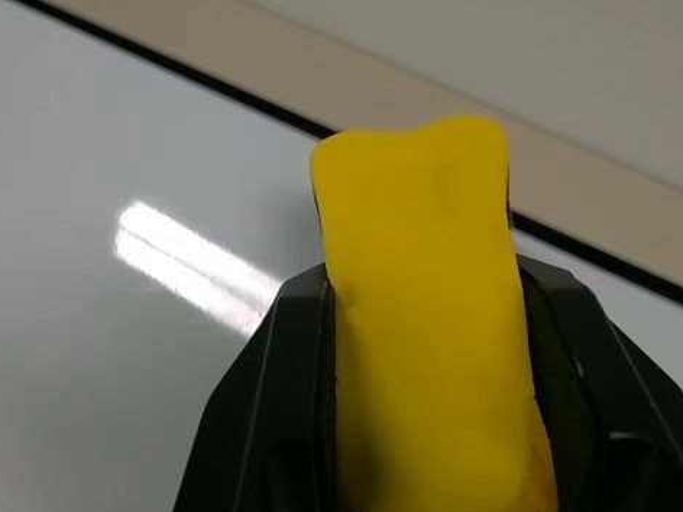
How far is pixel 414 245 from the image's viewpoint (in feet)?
0.299

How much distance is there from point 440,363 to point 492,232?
0.024m

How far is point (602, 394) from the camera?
64 mm

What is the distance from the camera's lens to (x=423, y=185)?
0.097m

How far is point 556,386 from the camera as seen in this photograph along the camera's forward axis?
0.238 feet

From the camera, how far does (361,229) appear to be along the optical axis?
95 mm

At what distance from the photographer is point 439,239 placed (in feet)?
0.299

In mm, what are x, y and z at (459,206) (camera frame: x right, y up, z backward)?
(20, 8, -94)

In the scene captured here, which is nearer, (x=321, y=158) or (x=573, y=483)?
(x=573, y=483)

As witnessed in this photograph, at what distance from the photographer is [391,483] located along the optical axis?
0.076m

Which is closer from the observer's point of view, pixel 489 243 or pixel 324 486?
pixel 324 486

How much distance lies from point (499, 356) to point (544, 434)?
0.038 ft

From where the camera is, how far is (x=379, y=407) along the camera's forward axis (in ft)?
0.262

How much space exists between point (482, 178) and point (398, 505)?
2.10 inches

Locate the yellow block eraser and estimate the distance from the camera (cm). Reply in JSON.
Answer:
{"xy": [430, 330], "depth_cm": 8.4}

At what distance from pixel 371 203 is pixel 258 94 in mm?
77

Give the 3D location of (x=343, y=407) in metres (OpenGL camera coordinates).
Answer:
(0.000, -0.021, -0.081)
